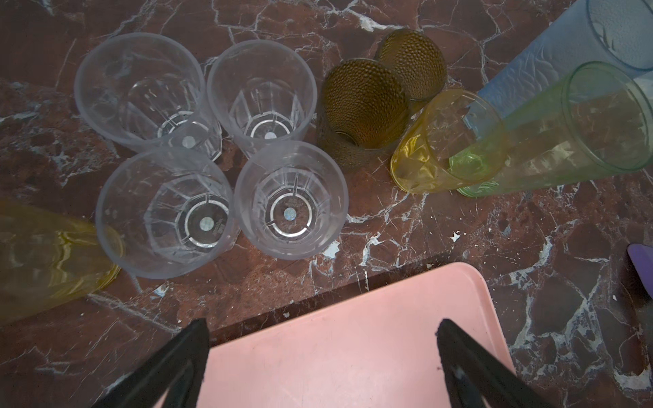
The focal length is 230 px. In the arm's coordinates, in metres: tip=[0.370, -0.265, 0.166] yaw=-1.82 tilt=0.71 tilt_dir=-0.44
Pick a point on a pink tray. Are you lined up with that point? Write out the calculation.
Pink tray: at (354, 354)
Going straight down, the gripper lands at: (299, 289)
Error right in the image ≈ 0.059 m
Error up in the image ≈ -0.061 m
Image right, in the arm's axes = (cos(yaw), sin(yaw)) = (cos(-1.82), sin(-1.82)) = (-0.247, -0.969)
Image up, in the arm's axes = (-sin(yaw), cos(yaw)) = (0.969, -0.247)
Move = error right × image right + error up × image up = 0.059 × (-0.247, -0.969) + (-0.061) × (0.969, -0.247) = (-0.074, -0.042) m
New position = tip + move = (0.370, -0.265) + (-0.074, -0.042) = (0.296, -0.307) m
Length of the move = √((-0.074)² + (-0.042)²) = 0.085 m
Lined up (within 0.02 m)? 0.085 ≥ 0.02, so no
